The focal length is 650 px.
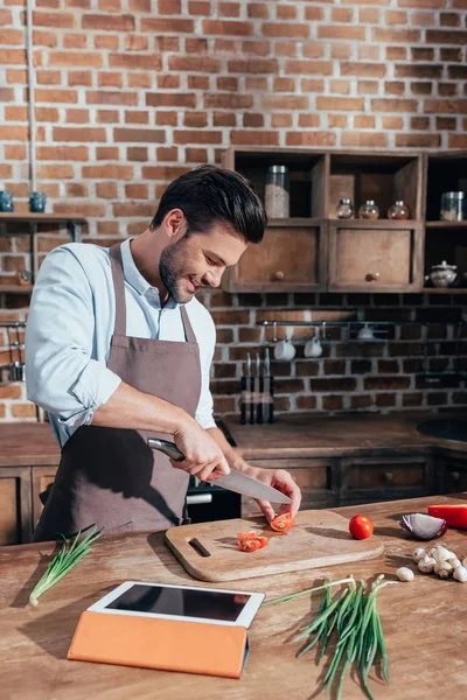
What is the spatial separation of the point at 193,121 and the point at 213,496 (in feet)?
6.09

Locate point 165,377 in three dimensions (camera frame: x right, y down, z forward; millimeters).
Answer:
(-208, 84, 1994)

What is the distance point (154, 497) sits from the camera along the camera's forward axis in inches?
75.1

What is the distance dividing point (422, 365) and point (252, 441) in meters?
1.24

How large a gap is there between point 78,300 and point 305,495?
1508 mm

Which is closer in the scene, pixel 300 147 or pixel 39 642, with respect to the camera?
pixel 39 642

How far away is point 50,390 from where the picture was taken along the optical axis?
1540 millimetres

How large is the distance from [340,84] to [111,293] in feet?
6.98

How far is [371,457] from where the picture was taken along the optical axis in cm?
286

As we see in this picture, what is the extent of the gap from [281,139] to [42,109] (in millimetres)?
1201

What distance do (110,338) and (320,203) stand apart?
1.64m

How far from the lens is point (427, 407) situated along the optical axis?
143 inches

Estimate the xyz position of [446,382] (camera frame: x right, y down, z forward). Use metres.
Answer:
(1.19, 0.18, 3.64)

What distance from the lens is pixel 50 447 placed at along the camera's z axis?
9.10ft

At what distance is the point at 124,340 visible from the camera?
6.28 feet

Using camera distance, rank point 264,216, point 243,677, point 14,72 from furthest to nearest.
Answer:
point 14,72
point 264,216
point 243,677

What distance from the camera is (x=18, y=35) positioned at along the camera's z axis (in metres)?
3.14

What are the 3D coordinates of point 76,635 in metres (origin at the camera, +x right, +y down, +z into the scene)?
(-0.25, 0.46, 1.05)

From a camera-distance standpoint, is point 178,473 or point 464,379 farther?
point 464,379

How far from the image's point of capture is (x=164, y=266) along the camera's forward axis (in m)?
1.91

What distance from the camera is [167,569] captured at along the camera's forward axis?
1.39 m

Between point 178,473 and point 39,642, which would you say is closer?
point 39,642

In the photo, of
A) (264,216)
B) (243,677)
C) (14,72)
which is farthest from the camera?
(14,72)
